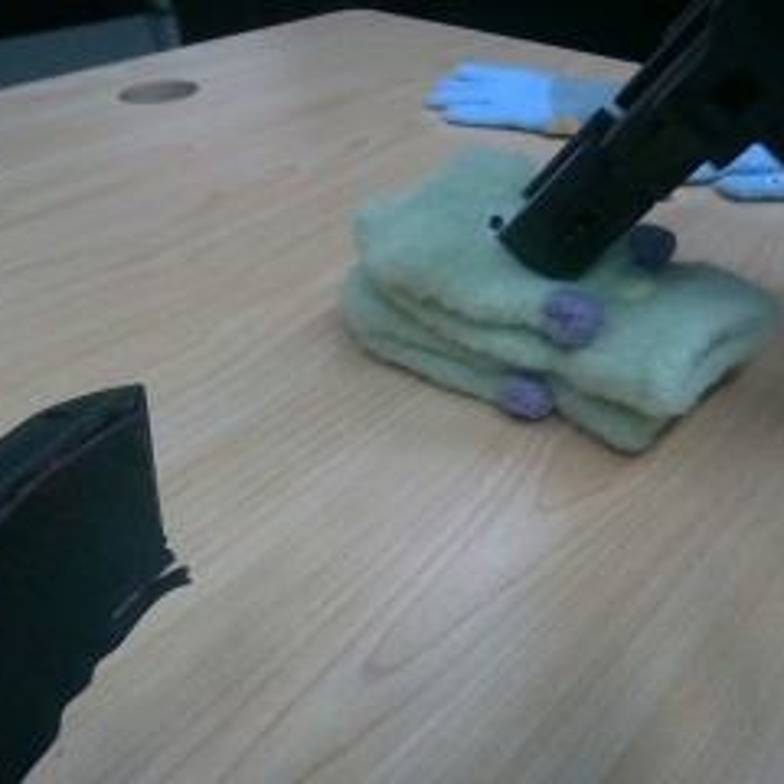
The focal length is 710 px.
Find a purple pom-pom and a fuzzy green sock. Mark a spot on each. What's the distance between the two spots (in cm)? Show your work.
Purple pom-pom: pixel (570, 308), depth: about 18.2 cm
Fuzzy green sock: pixel (605, 351), depth: about 18.4 cm
Difference across the image: about 1.5 cm
Depth difference = 18.4 - 18.2 = 0.2 cm
Distance = sqrt(difference across the image^2 + depth difference^2) = sqrt(1.5^2 + 0.2^2) = 1.5 cm
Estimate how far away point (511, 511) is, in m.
0.18
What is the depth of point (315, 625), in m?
0.15
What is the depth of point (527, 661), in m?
0.15
